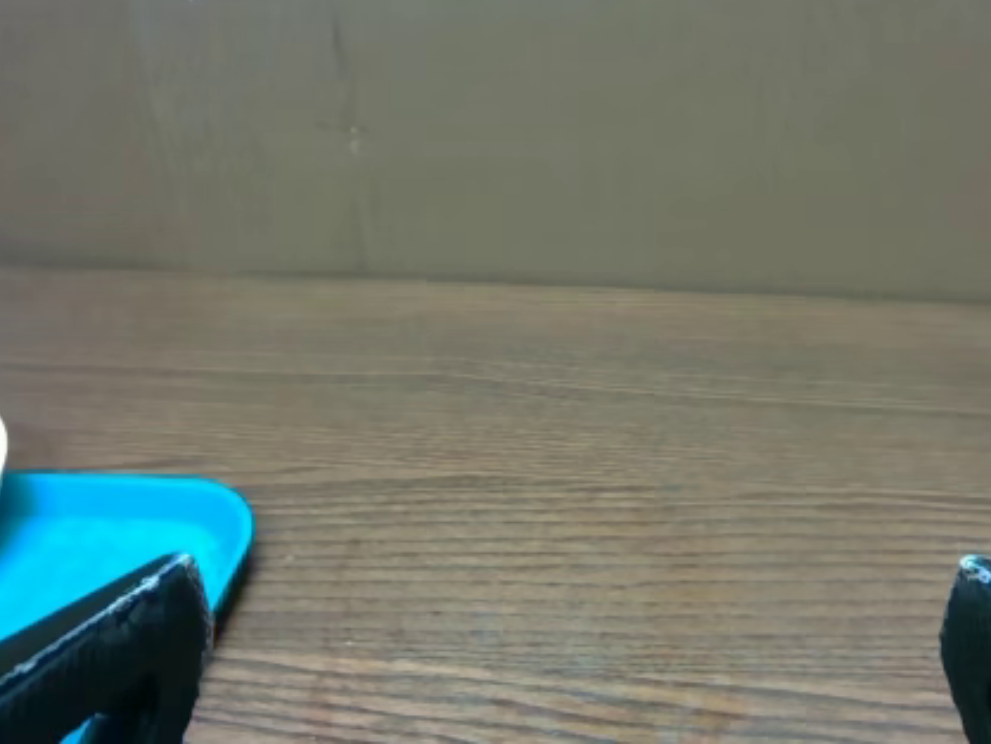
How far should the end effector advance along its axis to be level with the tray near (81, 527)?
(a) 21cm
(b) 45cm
a
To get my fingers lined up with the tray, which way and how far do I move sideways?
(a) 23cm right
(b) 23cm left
b
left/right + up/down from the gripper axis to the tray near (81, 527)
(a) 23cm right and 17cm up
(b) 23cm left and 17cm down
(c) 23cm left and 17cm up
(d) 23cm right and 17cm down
b
